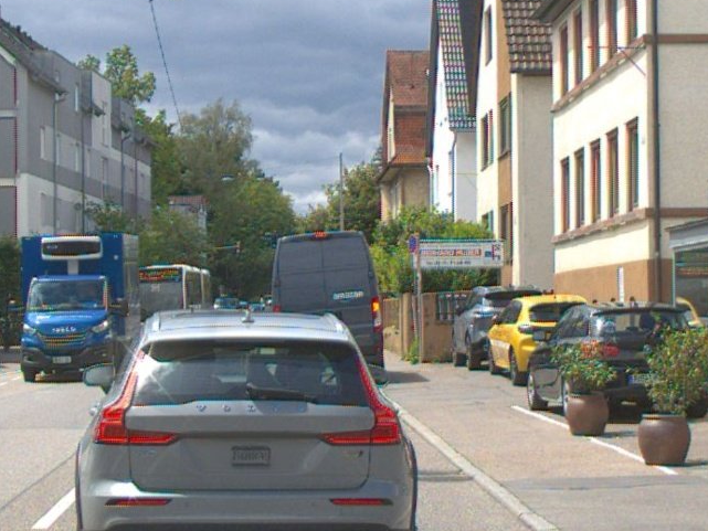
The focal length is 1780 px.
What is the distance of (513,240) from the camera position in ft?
160

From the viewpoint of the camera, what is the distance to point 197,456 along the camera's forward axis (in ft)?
29.0

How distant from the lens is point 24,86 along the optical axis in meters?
78.0

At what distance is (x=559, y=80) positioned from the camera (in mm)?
40798

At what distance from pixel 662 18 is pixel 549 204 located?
16.0 m

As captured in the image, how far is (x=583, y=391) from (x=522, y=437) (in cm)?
92

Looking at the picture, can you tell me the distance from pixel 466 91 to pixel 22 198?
2354cm

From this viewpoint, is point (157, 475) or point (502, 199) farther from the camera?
point (502, 199)

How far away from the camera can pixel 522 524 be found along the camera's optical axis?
12.7 metres

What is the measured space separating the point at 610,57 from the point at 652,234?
506 centimetres

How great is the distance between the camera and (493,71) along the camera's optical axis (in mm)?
52226

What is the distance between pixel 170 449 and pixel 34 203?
234ft

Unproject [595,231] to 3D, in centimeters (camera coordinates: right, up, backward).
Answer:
(487, 66, -3624)

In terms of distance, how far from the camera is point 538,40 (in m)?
47.6

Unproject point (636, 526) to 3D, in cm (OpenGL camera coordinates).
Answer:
(194, -170, -1226)

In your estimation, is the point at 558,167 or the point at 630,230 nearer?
the point at 630,230

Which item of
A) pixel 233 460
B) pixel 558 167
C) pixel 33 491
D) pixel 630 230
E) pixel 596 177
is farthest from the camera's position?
pixel 558 167

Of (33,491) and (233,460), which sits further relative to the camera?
(33,491)

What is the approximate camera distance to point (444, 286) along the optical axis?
48.5 m

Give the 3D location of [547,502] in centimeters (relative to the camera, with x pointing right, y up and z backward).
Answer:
(151, -176, -1395)

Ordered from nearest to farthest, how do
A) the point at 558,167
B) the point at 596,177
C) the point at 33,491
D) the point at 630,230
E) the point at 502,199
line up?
the point at 33,491 < the point at 630,230 < the point at 596,177 < the point at 558,167 < the point at 502,199

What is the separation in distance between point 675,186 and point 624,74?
3193 mm

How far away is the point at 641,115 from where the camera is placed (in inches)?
1251
